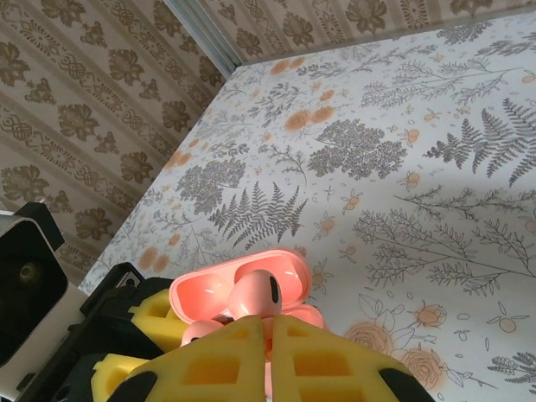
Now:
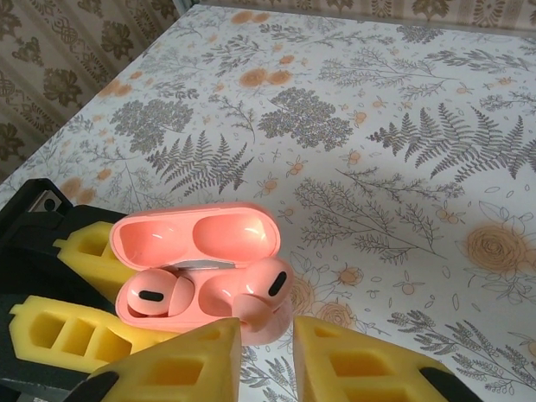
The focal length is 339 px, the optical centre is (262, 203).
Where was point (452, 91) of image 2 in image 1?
[517, 82]
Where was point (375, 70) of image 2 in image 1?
[421, 82]
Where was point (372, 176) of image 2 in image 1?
[437, 197]
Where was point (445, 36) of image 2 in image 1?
[495, 26]
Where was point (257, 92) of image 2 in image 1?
[302, 133]
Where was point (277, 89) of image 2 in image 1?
[322, 126]
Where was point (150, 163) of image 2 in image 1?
[213, 222]
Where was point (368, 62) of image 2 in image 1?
[412, 76]
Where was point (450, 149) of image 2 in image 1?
[528, 147]
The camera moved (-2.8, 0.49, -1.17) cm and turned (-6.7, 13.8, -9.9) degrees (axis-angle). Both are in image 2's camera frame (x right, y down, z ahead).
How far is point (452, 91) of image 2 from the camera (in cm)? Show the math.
In image 1: (517, 82)
Lens distortion: small
Without the rotation = (517, 82) rotated by (6.7, -13.8, 9.9) degrees = (432, 91)
Disparity in x = 432 - 452 = -20 px
Pixels from centre = 432 - 262 = 170 px
Depth = (focal length * move right - pixels from centre * move ahead) / disparity = (339 * (-2.8) - 170 * (-1.17)) / (-20) = (-949.2 - (-198.9)) / (-20) = -750.3 / (-20) = 37.5 cm
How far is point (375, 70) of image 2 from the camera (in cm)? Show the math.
In image 1: (421, 82)
Lens distortion: small
Without the rotation = (421, 82) rotated by (6.7, -13.8, 9.9) degrees = (355, 70)
Disparity in x = 355 - 375 = -20 px
Pixels from centre = 355 - 262 = 93 px
Depth = (focal length * move right - pixels from centre * move ahead) / disparity = (339 * (-2.8) - 93 * (-1.17)) / (-20) = (-949.2 - (-108.81)) / (-20) = -840.39 / (-20) = 42.0 cm
